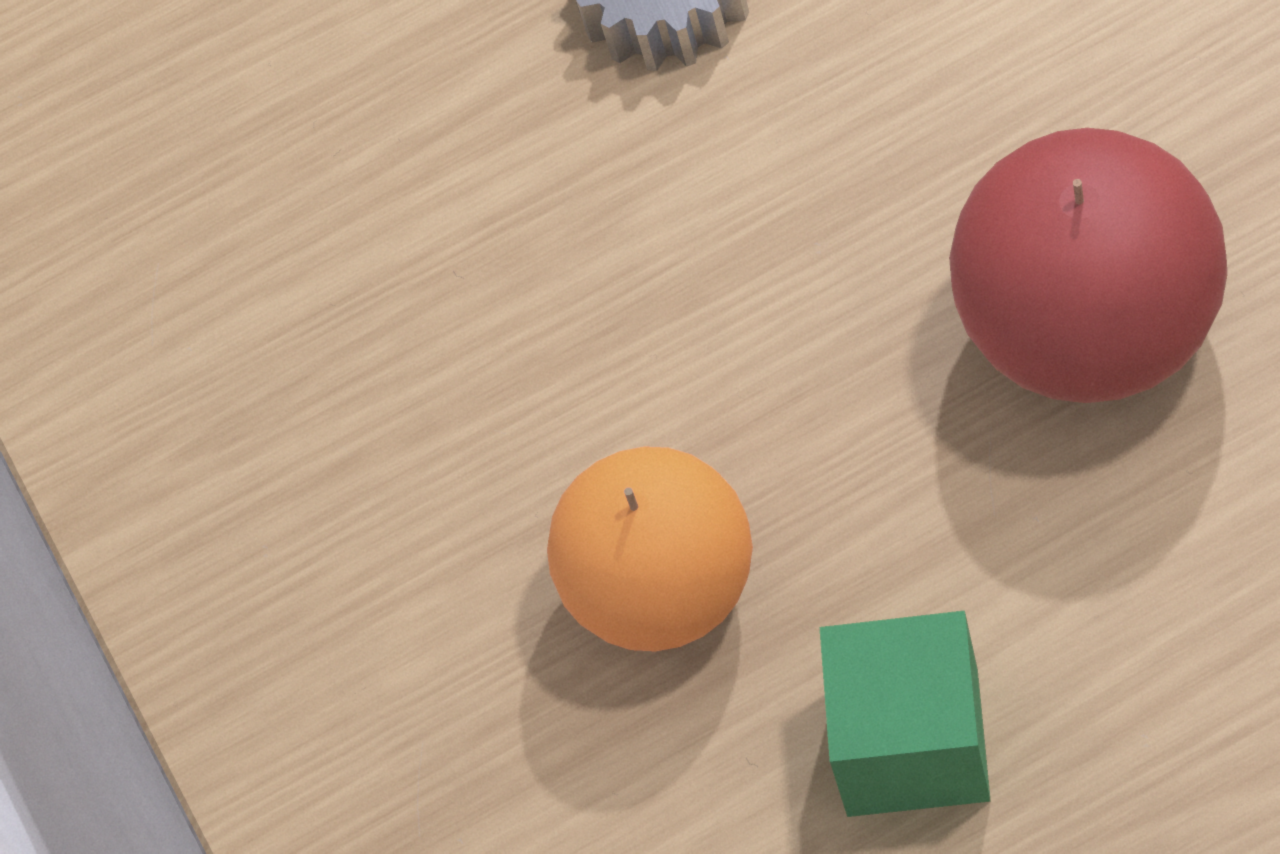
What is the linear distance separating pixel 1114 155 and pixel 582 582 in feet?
0.646

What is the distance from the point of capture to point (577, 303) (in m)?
1.234

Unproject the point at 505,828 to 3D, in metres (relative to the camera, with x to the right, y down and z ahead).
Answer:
(-0.039, 0.117, 1.156)

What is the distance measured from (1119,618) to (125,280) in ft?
1.115

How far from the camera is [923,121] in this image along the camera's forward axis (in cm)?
124.4

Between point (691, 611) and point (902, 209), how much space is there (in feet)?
0.544

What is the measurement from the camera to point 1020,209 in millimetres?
1139

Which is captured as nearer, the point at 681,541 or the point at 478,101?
the point at 681,541

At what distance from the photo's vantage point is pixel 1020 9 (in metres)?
1.257

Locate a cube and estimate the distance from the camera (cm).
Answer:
[904, 714], 110.6 cm

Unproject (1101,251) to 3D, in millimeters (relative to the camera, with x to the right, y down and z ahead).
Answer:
(132, -50, 1129)

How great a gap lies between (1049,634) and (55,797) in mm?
412

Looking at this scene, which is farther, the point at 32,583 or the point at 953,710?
the point at 32,583

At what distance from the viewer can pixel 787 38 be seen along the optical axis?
4.156ft

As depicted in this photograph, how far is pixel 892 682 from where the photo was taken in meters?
1.111

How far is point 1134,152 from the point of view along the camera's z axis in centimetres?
114.7

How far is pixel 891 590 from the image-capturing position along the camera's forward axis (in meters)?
1.171

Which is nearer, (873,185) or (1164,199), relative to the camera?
(1164,199)
